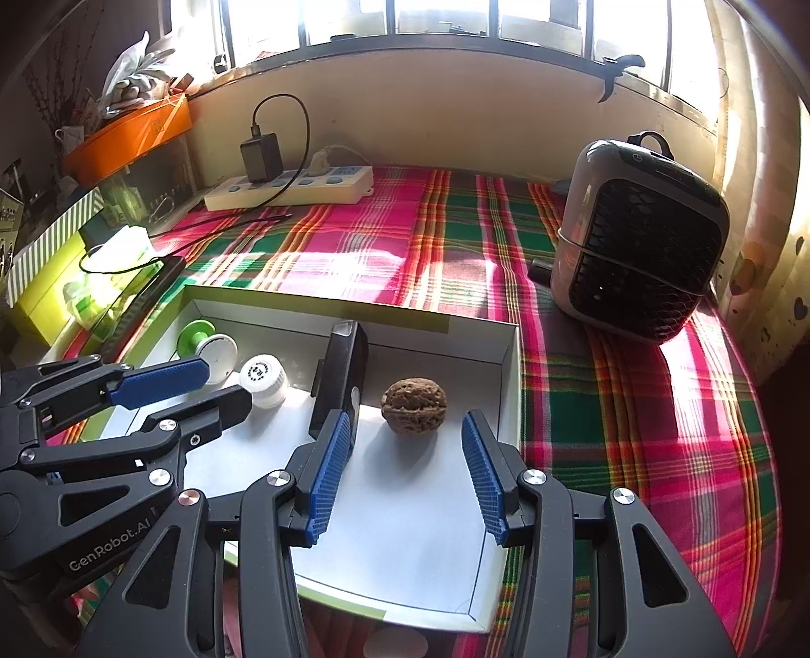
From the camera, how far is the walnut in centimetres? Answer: about 14.0 centimeters
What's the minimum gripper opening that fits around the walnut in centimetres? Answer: about 3.1 centimeters
